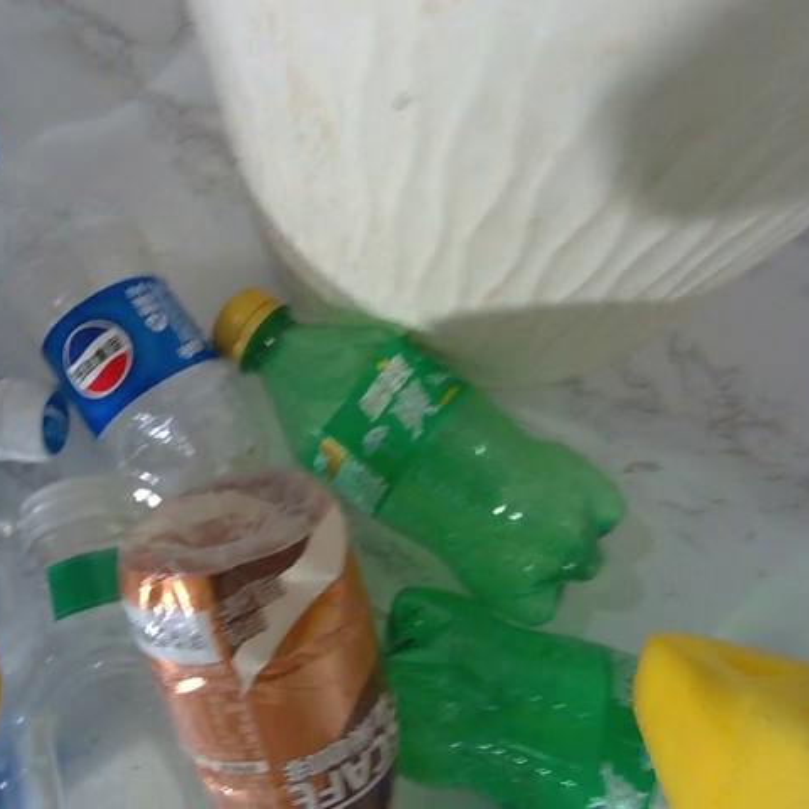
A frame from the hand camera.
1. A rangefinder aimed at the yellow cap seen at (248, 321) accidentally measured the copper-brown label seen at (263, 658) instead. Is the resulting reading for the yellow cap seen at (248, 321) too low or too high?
Too low
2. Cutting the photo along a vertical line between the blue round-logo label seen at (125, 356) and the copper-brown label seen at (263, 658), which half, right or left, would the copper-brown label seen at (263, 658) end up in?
Right
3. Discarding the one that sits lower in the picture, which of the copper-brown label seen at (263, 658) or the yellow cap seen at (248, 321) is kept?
The yellow cap
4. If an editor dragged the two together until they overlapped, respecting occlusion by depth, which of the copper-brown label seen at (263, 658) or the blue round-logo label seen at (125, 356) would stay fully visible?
The copper-brown label
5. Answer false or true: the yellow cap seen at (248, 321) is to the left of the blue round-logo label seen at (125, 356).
False
